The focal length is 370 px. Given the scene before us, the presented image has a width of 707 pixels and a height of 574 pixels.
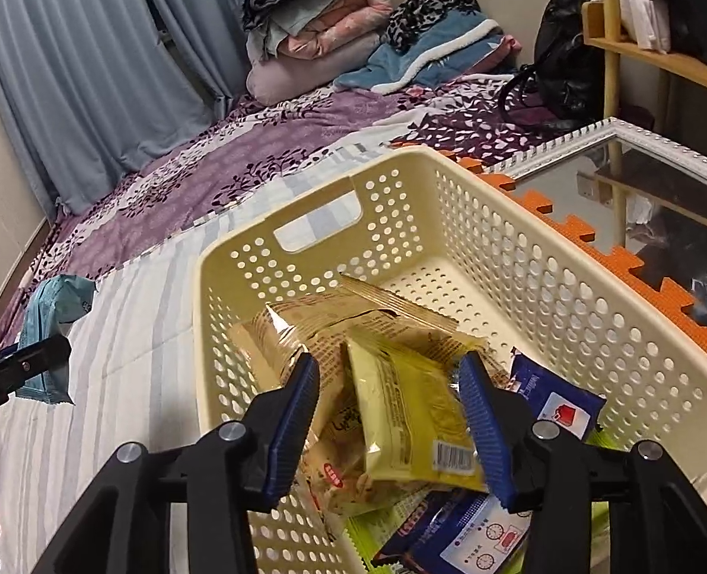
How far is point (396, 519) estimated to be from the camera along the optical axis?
0.504 feet

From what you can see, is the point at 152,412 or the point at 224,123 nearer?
the point at 152,412

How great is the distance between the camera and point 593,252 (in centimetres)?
26.1

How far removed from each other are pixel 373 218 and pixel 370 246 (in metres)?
0.024

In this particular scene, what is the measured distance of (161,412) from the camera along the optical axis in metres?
0.302

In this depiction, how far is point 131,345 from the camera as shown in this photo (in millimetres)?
394

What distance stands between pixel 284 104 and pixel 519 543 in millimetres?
1393

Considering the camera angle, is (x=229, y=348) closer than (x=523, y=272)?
No

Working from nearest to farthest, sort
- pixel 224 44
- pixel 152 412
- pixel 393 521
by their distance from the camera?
pixel 393 521 → pixel 152 412 → pixel 224 44

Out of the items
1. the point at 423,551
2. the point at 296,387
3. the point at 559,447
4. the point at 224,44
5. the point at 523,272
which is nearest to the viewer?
the point at 559,447

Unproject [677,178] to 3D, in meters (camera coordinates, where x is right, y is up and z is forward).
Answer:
(0.389, 0.127, 0.296)

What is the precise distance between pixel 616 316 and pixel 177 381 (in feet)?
1.173

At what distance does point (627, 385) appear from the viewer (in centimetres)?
13.3

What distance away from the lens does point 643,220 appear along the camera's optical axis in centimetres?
28.0

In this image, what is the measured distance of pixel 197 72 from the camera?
1248 mm

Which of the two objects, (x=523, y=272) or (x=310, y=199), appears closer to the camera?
(x=523, y=272)

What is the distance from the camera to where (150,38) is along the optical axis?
105.3cm

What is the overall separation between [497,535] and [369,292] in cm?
13.3

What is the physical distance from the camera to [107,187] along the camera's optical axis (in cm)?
132.7

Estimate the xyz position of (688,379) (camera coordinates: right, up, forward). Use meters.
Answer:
(0.127, -0.039, 0.093)

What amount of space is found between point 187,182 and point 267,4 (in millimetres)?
671

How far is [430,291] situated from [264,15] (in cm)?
123.9

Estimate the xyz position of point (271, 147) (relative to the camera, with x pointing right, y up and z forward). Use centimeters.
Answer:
(-23.8, 39.1, 96.8)
